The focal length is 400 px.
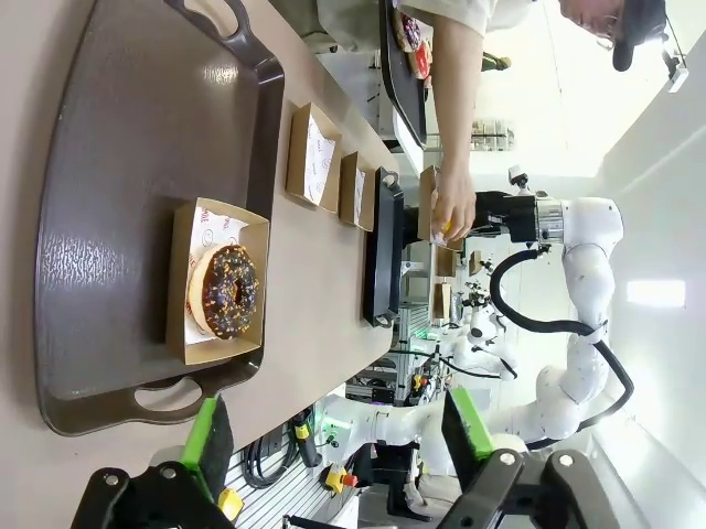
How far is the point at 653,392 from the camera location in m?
2.274

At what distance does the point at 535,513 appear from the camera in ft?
0.299

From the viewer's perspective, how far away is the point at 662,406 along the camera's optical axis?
2.104m

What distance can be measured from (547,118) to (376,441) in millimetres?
4558

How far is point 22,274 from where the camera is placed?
0.201m

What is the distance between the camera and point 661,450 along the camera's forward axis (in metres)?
1.945

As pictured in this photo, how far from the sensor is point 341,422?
1072 mm

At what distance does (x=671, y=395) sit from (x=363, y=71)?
14.717 ft

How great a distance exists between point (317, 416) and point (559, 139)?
4.472 metres

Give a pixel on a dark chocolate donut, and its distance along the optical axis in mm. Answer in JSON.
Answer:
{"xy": [226, 293], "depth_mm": 369}

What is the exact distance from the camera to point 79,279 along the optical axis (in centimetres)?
25.0

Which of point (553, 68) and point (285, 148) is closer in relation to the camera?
point (285, 148)

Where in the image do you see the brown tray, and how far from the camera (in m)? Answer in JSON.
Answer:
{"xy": [121, 142], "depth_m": 0.277}

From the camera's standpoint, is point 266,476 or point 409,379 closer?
point 266,476

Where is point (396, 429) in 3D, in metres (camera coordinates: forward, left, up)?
(1.051, -0.141, -0.436)

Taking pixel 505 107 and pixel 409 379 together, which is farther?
pixel 505 107

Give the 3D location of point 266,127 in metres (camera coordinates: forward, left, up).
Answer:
(0.463, 0.097, 0.178)

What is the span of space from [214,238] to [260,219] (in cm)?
6.6

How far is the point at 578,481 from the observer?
0.271ft
